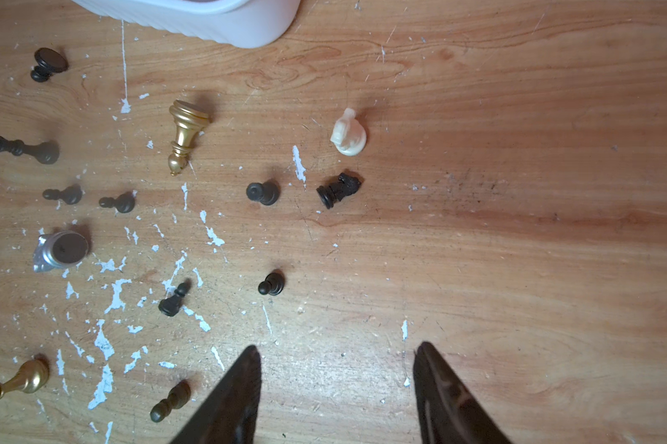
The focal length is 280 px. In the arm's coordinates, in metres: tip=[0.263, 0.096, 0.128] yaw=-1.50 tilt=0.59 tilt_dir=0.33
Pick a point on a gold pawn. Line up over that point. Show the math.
Gold pawn: at (193, 121)
Spot straight below the gripper: (369, 288)
Offset right in the image ≈ -0.134 m
Offset up in the image ≈ 0.118 m
Image right, in the arm's axes = (cos(yaw), sin(yaw)) = (cos(-1.50), sin(-1.50)) = (0.071, -0.997)
Image up, in the arm's axes = (-sin(yaw), cos(yaw)) = (0.997, 0.071)
Move = offset right · image right + offset up · image up = -0.134 · (0.071, -0.997) + 0.118 · (0.997, 0.071) = (0.108, 0.142) m
Target = tip + move = (0.263, 0.096) + (0.108, 0.142) = (0.371, 0.238) m
Length of the move = √(0.108² + 0.142²) = 0.178 m
Lined up already (within 0.02 m)? 0.178 ≥ 0.02, so no
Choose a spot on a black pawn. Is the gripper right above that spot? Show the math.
Black pawn: at (52, 62)
Spot straight below the gripper: (369, 288)
Offset right in the image ≈ -0.290 m
Offset up in the image ≈ 0.182 m
Image right, in the arm's axes = (cos(yaw), sin(yaw)) = (cos(-1.50), sin(-1.50)) = (0.071, -0.997)
Image up, in the arm's axes = (-sin(yaw), cos(yaw)) = (0.997, 0.071)
Move = offset right · image right + offset up · image up = -0.290 · (0.071, -0.997) + 0.182 · (0.997, 0.071) = (0.161, 0.302) m
Target = tip + move = (0.263, 0.096) + (0.161, 0.302) = (0.424, 0.398) m
Length of the move = √(0.161² + 0.302²) = 0.342 m
Lined up (within 0.02 m)? 0.342 ≥ 0.02, so no
